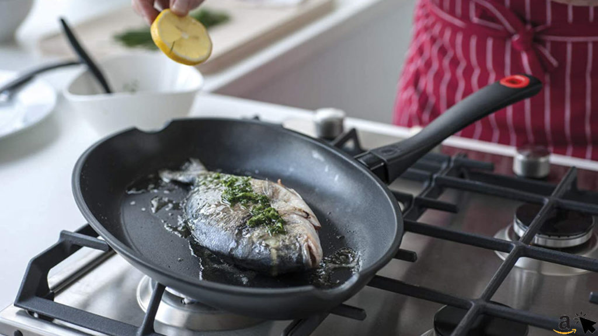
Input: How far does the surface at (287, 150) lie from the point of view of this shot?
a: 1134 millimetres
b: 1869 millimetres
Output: a
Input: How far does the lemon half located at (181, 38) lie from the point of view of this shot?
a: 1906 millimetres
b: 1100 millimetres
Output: b
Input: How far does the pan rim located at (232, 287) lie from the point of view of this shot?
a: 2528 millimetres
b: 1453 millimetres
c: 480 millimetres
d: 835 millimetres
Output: d
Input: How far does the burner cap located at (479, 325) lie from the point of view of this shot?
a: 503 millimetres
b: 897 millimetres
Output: b
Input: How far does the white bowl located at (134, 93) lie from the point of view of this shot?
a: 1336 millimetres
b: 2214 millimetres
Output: a
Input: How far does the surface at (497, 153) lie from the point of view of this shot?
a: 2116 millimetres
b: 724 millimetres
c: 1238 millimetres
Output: c
